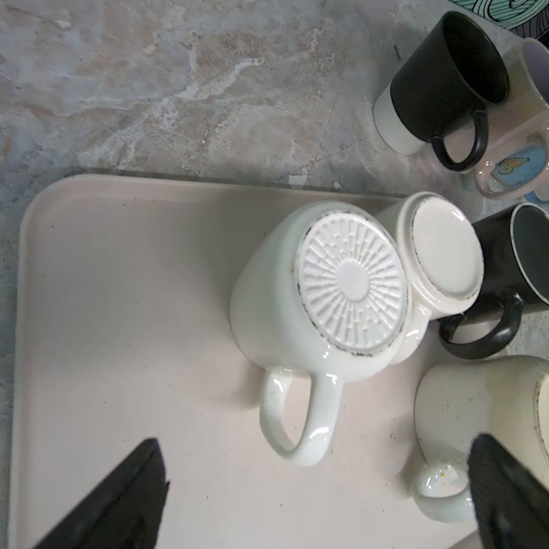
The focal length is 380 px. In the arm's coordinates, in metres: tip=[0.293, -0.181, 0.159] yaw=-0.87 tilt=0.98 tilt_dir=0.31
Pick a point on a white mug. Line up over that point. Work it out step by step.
White mug: pixel (321, 289)
Spot straight below the gripper: (182, 433)
Error right in the picture ≈ 0.042 m
Error up in the picture ≈ 0.062 m
Picture right, in the arm's axes = (cos(yaw), sin(yaw)) = (cos(-0.87), sin(-0.87)) = (0.645, -0.764)
Picture up, in the arm's axes = (-sin(yaw), cos(yaw)) = (0.764, 0.645)
Move = error right × picture right + error up × picture up = 0.042 × (0.645, -0.764) + 0.062 × (0.764, 0.645) = (0.074, 0.008) m
Goal = tip + move = (0.293, -0.181) + (0.074, 0.008) = (0.367, -0.173) m
Length of the move = √(0.074² + 0.008²) = 0.074 m
Lined up to begin with (within 0.02 m)? 0.074 ≥ 0.02, so no
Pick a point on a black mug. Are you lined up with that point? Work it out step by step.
Black mug: pixel (452, 79)
Spot straight below the gripper: (182, 433)
Error right in the picture ≈ 0.164 m
Error up in the picture ≈ 0.241 m
Picture right, in the arm's axes = (cos(yaw), sin(yaw)) = (cos(-0.87), sin(-0.87)) = (0.645, -0.764)
Picture up, in the arm's axes = (-sin(yaw), cos(yaw)) = (0.764, 0.645)
Move = error right × picture right + error up × picture up = 0.164 × (0.645, -0.764) + 0.241 × (0.764, 0.645) = (0.290, 0.030) m
Goal = tip + move = (0.293, -0.181) + (0.290, 0.030) = (0.583, -0.151) m
Length of the move = √(0.290² + 0.030²) = 0.292 m
Lined up (within 0.02 m)? 0.292 ≥ 0.02, so no
